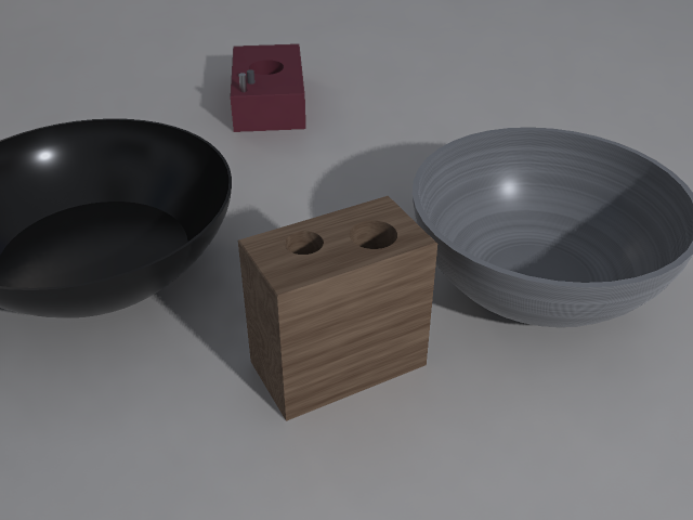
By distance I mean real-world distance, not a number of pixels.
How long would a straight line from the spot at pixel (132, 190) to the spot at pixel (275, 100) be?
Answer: ~4.8 inches
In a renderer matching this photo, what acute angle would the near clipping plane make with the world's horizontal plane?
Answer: ~52°
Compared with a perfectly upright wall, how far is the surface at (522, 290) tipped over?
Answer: ~10°
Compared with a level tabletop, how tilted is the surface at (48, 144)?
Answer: ~68°
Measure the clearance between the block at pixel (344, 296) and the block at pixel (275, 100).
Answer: ~7.5 inches
